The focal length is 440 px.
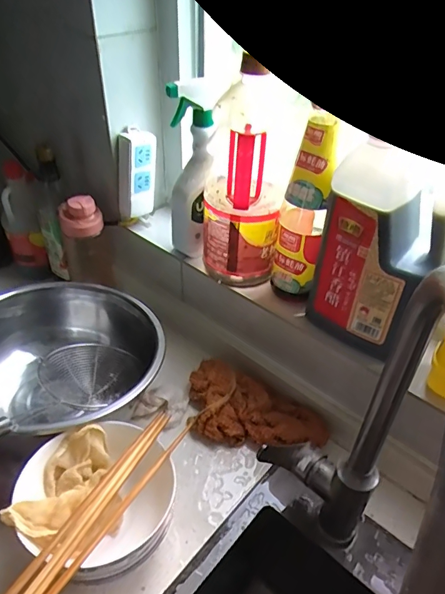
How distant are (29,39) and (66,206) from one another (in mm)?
300

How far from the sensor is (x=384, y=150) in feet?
1.420

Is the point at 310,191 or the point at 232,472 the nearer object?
the point at 310,191

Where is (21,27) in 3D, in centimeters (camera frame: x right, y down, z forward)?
(-32.7, -43.8, 71.3)

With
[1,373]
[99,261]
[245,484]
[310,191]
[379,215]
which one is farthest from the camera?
[99,261]

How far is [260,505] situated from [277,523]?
160 millimetres

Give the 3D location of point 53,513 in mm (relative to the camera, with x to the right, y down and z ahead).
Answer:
(-160, 205, 416)

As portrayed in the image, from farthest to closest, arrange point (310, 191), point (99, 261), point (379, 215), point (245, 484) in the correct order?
point (99, 261)
point (245, 484)
point (310, 191)
point (379, 215)

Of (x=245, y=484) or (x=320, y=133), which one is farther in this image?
(x=245, y=484)

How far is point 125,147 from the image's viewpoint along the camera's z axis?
2.179ft

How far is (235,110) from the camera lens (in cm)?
49.7

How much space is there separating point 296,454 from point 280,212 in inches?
11.75

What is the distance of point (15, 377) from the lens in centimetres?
64.8

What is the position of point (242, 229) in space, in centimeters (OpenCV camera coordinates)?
(2.6, -8.7, 56.8)

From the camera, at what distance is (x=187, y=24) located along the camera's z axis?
624 millimetres

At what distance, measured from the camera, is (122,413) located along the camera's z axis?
572 mm

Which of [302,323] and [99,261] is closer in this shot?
[302,323]

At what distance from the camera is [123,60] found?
0.629 meters

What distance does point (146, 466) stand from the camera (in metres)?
0.457

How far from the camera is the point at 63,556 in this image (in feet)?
1.221

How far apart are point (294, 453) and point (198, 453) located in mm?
155

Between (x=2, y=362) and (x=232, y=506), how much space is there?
384 millimetres

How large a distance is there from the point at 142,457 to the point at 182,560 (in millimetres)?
134
